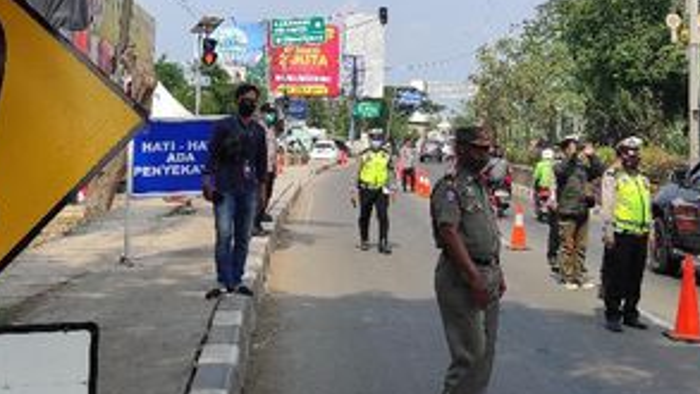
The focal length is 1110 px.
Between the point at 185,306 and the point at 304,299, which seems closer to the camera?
the point at 185,306

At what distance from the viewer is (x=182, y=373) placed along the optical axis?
6940 millimetres

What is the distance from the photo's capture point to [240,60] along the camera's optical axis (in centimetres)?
6366

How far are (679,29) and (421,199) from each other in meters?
9.06

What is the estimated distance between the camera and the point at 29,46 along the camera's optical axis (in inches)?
129

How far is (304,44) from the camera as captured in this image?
6351cm

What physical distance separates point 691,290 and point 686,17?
1571cm

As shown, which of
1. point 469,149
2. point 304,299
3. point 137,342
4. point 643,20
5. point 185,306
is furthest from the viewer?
point 643,20

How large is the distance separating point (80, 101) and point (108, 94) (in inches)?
3.4

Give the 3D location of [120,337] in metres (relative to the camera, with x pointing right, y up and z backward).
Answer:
(-1.64, -1.01, -8.16)

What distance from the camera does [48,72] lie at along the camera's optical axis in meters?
3.29

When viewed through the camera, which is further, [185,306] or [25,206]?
[185,306]

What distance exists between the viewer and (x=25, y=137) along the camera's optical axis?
324 cm

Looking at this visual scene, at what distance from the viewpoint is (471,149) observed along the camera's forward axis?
20.0 ft

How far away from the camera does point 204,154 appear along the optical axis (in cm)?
1409

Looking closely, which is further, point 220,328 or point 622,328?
point 622,328

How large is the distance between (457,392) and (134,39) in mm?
31013

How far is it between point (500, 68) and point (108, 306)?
4546 cm

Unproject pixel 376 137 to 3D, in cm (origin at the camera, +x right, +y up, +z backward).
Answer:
(37, 85, -1571)

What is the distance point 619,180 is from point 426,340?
7.74 feet

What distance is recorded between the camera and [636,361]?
8398 mm

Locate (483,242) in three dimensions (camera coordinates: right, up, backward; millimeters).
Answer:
(722, -244, -5998)

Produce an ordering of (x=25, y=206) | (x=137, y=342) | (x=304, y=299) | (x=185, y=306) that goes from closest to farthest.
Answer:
(x=25, y=206) → (x=137, y=342) → (x=185, y=306) → (x=304, y=299)
